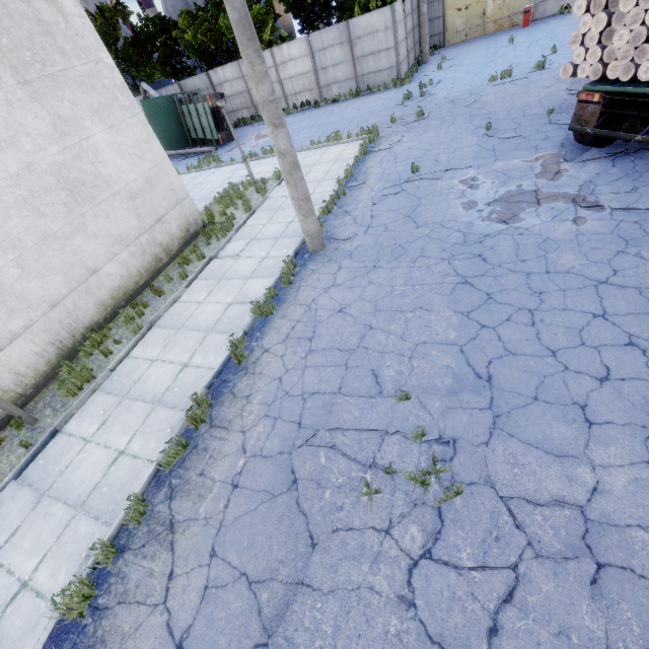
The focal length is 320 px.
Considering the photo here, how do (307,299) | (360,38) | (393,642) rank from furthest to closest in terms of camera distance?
(360,38) > (307,299) > (393,642)

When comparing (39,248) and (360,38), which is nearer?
(39,248)

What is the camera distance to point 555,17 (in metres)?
21.8

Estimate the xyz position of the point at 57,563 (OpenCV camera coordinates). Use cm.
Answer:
(-397, 355, 482)

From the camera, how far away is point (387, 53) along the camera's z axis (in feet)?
65.8

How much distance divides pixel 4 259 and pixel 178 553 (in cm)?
742

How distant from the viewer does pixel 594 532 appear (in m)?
3.45

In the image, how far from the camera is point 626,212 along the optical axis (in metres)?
6.74

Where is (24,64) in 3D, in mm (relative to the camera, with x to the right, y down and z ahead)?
(-6800, -5902, 7363)

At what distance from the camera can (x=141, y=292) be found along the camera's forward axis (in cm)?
1021

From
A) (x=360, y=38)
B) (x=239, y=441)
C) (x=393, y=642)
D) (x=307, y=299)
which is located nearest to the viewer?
(x=393, y=642)

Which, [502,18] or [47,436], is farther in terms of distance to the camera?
[502,18]

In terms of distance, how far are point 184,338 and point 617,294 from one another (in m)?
8.69

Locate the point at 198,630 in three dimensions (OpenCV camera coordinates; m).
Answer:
(-1.48, 3.57, 3.79)

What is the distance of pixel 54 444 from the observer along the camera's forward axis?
6.57 m

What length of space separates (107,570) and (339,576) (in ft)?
11.0

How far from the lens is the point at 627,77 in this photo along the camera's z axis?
682 cm

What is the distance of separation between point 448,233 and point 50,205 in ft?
32.0

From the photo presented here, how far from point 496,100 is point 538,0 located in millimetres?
16989

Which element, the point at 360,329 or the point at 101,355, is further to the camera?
the point at 101,355

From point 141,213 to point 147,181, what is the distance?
1077 mm

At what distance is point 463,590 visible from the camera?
3.37m

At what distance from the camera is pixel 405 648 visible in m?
3.23
